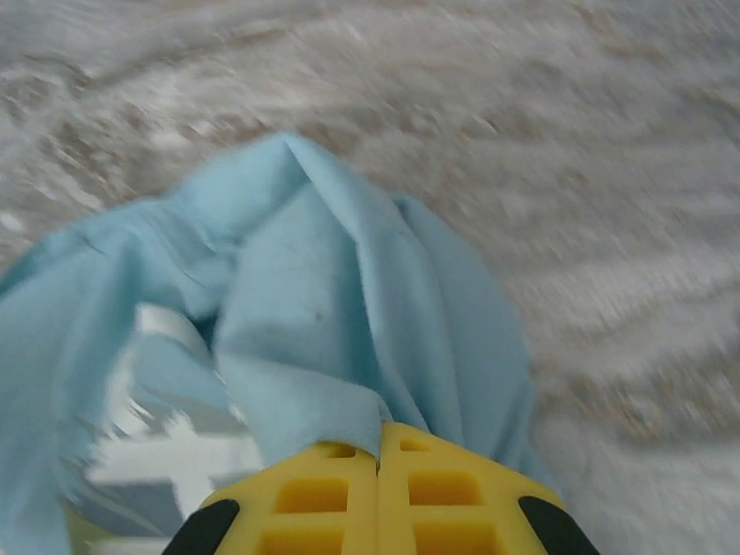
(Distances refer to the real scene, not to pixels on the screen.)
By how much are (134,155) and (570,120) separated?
12.61 inches

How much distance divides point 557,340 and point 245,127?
260 millimetres

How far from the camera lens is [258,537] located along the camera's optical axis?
0.190 ft

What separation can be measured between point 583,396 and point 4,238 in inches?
17.61

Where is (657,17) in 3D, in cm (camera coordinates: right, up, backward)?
(17.7, 16.1, -27.7)

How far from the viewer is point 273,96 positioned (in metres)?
0.335

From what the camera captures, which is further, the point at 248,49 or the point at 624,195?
the point at 248,49

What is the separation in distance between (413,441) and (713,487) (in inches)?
8.76

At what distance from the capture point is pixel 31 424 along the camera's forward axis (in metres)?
0.267

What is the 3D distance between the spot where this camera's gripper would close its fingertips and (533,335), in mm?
185

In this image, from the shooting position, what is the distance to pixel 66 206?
361mm

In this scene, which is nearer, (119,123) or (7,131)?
(119,123)

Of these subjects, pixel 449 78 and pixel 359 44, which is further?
pixel 359 44

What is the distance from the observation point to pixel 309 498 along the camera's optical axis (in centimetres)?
7.3

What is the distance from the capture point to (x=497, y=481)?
6.8 cm

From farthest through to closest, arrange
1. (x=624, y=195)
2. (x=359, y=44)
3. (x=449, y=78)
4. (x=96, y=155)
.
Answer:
(x=96, y=155), (x=359, y=44), (x=449, y=78), (x=624, y=195)

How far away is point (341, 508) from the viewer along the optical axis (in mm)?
72

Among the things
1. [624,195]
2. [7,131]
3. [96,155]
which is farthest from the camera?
[7,131]

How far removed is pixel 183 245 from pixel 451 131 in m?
0.184

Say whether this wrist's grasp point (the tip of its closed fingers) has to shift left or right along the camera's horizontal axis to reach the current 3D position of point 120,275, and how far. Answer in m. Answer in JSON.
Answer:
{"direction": "left", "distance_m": 0.155}

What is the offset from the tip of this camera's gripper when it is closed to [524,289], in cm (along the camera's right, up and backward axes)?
(8.7, 2.9, -16.8)

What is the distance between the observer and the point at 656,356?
0.237m

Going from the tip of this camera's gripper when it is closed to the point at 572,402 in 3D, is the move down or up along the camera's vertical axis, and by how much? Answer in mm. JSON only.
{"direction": "down", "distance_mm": 32}

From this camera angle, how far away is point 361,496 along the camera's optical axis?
0.214 feet

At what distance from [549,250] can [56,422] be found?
12.12 inches

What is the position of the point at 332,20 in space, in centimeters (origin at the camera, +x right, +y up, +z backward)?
(-2.9, 19.4, -33.7)

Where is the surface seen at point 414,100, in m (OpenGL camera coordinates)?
(0.029, 0.121, -0.306)
